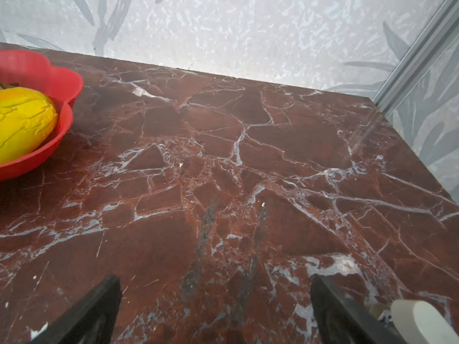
Counting only the direction the gripper points, the red scalloped fruit bowl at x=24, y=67 is ahead of the jaw tips by 0.221 metres.
The left/right gap between the gripper fingers and the red scalloped fruit bowl measures 0.239 metres left.
To bring the jaws onto the red scalloped fruit bowl vertically in the wrist view, the gripper should travel 0.089 metres up.
